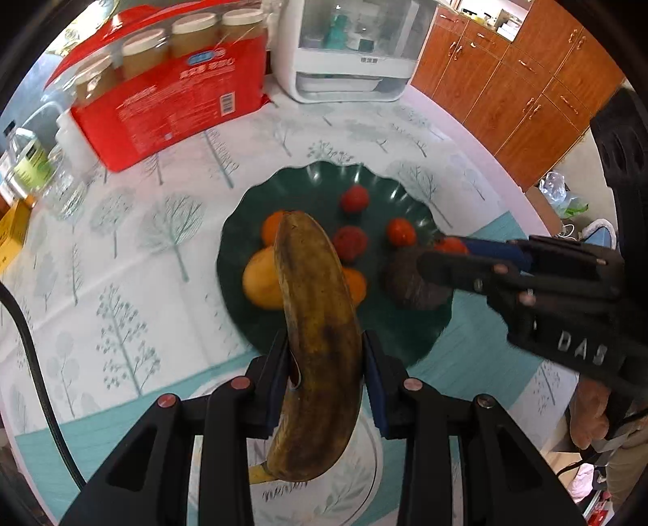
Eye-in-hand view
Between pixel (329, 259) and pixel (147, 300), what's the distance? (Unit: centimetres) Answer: Estimated: 21.5 cm.
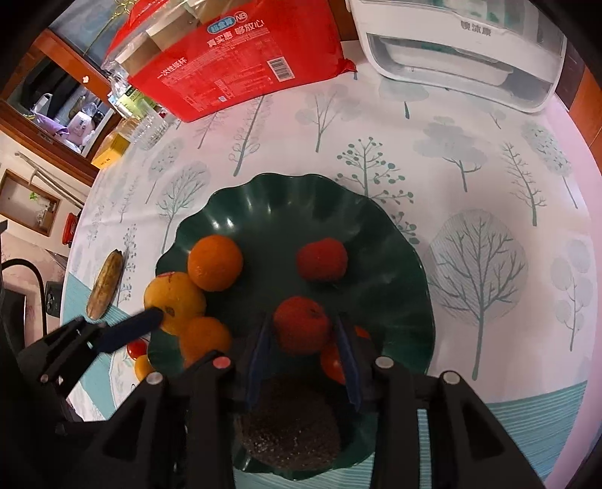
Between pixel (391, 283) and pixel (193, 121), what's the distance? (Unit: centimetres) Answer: Estimated: 38.9 cm.
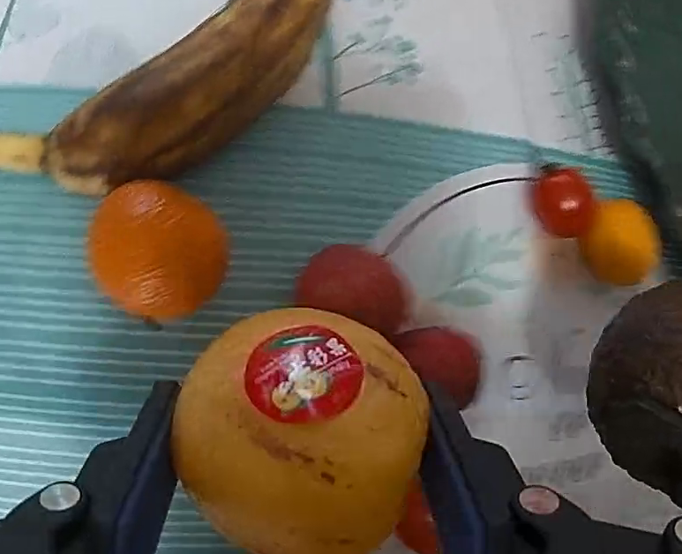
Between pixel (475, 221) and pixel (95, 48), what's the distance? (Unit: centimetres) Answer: Estimated: 15.6 cm.
